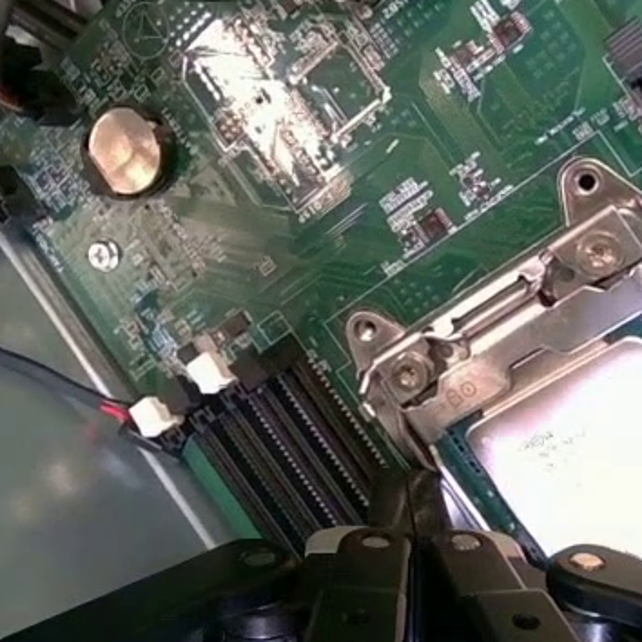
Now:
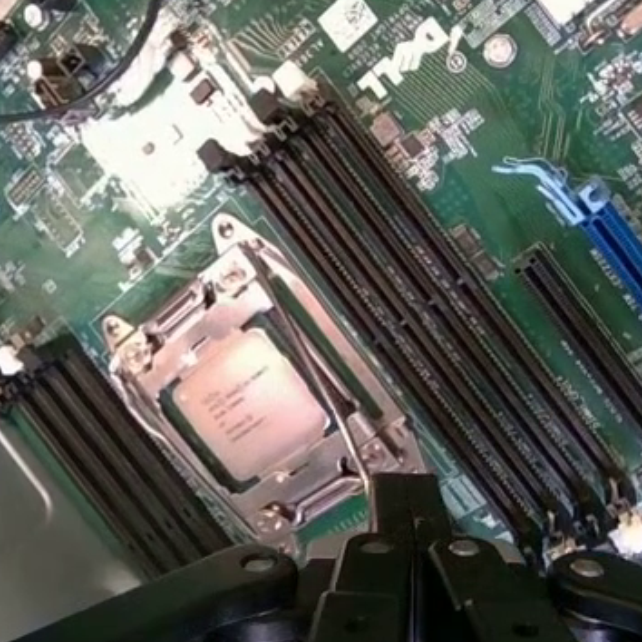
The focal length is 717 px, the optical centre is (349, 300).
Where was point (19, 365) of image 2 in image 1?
[227, 380]
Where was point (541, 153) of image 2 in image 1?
out of view
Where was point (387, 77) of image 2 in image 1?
out of view
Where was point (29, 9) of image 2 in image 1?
out of view
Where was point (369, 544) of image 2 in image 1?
on the gripper
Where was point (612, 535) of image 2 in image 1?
out of view
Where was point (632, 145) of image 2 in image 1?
out of view
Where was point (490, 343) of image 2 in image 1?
out of view
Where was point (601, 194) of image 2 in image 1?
out of view
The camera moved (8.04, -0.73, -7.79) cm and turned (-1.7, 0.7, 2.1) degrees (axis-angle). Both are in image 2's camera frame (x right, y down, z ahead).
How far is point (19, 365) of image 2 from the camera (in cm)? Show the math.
Same point in image 1: (227, 380)
Lens distortion: small
With the camera's turn undone = (227, 380) rotated by (1.7, -0.7, -2.1) degrees = (221, 363)
Parallax in x = 221 − 19 = 202 px
Pixels from centre = 221 − 349 = -128 px
Depth = (focal length × move right − pixels from centre × move ahead) ÷ parallax = (717 × 8.04 − (-128) × (-7.79)) ÷ 202 = (5764.68 − 997.12) ÷ 202 = 4767.56 ÷ 202 = 23.6 cm
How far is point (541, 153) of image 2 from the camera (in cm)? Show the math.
Same point in image 1: out of view, so can't triangulate
Depth ≈ 18.5 cm
